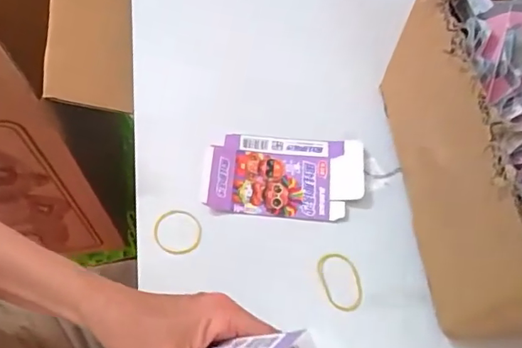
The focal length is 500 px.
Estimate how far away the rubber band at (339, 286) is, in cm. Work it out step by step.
Edges: (330, 252), (352, 312)
Real span: about 5.5 cm
Apparent span = sqrt((352 - 330)^2 + (312 - 252)^2) = 64 px
Distance from the camera = focal length * real span / apparent span = 500 * 5.5 / 64 = 43.0 cm
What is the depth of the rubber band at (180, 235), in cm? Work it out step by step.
Edges: (152, 233), (202, 233)
Real span: about 4.5 cm
Apparent span = 202 - 152 = 50 px
Distance from the camera = focal length * real span / apparent span = 500 * 4.5 / 50 = 45.0 cm
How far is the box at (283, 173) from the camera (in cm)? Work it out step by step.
Edges: (204, 174), (365, 183)
Real span: about 15.4 cm
Apparent span = sqrt((365 - 204)^2 + (183 - 174)^2) = 161 px
Distance from the camera = focal length * real span / apparent span = 500 * 15.4 / 161 = 47.8 cm
